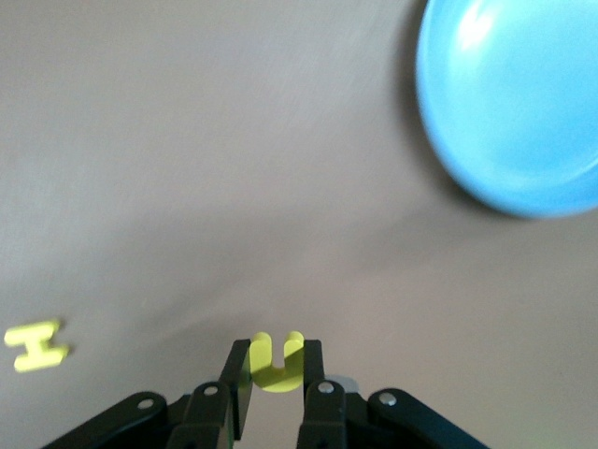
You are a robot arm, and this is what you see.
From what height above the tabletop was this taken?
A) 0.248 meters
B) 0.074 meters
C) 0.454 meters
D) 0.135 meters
A) 0.248 meters
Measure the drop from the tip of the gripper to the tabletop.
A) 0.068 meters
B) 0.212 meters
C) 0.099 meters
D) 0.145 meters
C) 0.099 meters
